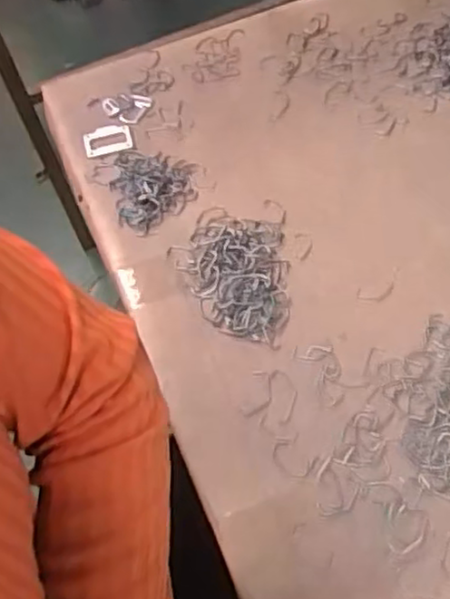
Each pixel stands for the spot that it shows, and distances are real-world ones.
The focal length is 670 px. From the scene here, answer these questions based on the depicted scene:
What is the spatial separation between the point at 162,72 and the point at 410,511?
0.529 metres

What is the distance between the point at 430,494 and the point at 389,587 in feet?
0.239

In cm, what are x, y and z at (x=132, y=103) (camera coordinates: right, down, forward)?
(-10.4, -21.8, 73.8)

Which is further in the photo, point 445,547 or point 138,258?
point 138,258

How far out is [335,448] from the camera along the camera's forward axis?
1.736ft

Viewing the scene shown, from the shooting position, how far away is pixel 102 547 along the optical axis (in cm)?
31.3

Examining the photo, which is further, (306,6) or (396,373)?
(306,6)

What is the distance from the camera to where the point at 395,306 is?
0.587 metres

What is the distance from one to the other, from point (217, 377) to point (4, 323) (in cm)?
29.7

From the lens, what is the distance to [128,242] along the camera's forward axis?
2.128ft

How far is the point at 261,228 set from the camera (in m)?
0.634

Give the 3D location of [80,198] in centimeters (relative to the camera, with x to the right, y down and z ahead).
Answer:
(-15.0, -10.5, 69.1)

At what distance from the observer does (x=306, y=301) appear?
59.6 centimetres

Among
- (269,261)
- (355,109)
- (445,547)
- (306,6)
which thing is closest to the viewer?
(445,547)

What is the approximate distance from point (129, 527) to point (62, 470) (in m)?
0.041

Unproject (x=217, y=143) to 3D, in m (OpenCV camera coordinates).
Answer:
(-0.008, -0.165, 0.701)

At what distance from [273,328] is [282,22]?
41.6 cm

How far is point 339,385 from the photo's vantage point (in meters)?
0.556

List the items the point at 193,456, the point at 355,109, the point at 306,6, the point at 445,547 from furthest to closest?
the point at 306,6 → the point at 355,109 → the point at 193,456 → the point at 445,547

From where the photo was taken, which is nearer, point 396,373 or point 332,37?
point 396,373

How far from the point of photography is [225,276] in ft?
2.007

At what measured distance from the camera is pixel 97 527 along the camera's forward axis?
315 mm

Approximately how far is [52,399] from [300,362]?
0.290 m
